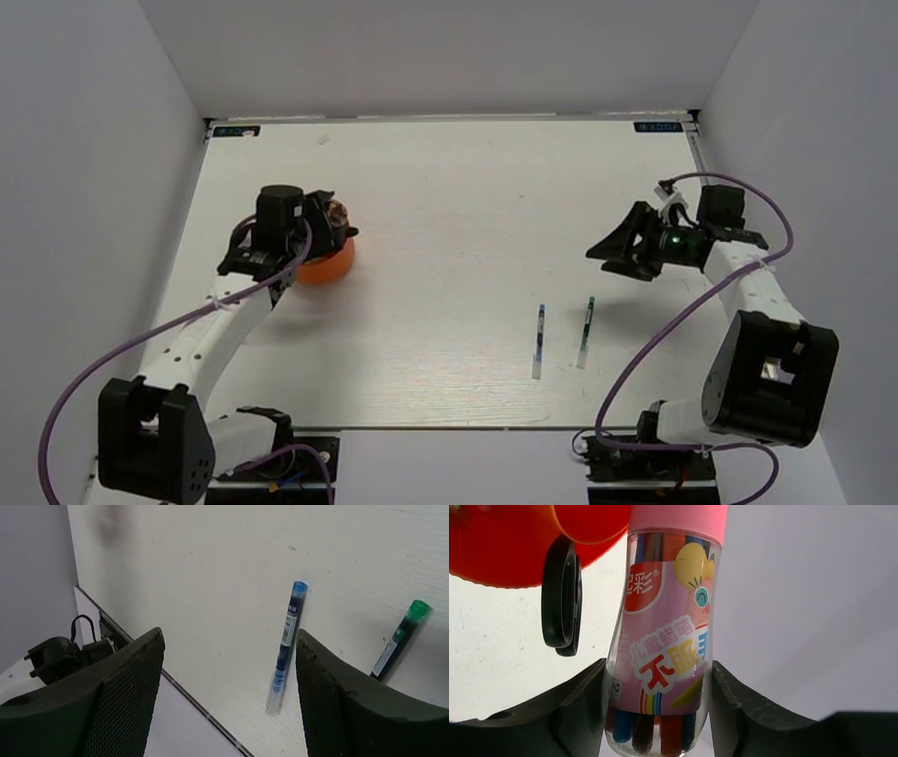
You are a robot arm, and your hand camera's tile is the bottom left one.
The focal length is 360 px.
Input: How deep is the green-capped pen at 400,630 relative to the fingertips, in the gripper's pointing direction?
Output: Approx. 0.040 metres.
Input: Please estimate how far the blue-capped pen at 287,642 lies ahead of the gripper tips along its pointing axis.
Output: Approx. 0.080 metres.
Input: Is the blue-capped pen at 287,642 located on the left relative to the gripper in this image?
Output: No.
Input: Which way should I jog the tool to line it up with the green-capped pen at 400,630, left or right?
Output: Right.
